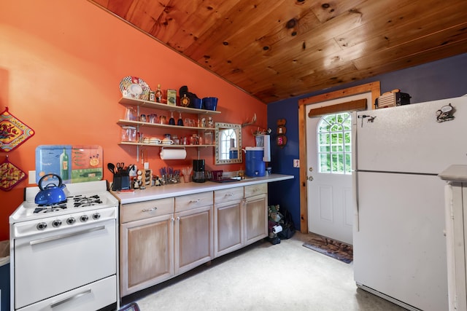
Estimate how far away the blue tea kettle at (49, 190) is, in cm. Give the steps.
Opposite edges: (50, 173), (50, 205)
Actual size ≈ 26.2 cm
Size in the image = 205 - 173 = 32 px
Focal length ≈ 200 px
Distance = focal length * actual size / size in the image = 200 * 26.2 / 32 = 163.8 cm
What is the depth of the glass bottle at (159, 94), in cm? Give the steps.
Opposite edges: (158, 84), (158, 102)
Actual size ≈ 21.9 cm
Size in the image = 102 - 84 = 18 px
Distance = focal length * actual size / size in the image = 200 * 21.9 / 18 = 243.3 cm
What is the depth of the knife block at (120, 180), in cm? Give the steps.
Opposite edges: (120, 169), (120, 190)
Actual size ≈ 22.2 cm
Size in the image = 190 - 169 = 21 px
Distance = focal length * actual size / size in the image = 200 * 22.2 / 21 = 211.4 cm
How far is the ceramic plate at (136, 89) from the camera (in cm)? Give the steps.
Opposite edges: (119, 88), (150, 88)
Actual size ≈ 35.0 cm
Size in the image = 150 - 119 = 31 px
Distance = focal length * actual size / size in the image = 200 * 35.0 / 31 = 225.8 cm
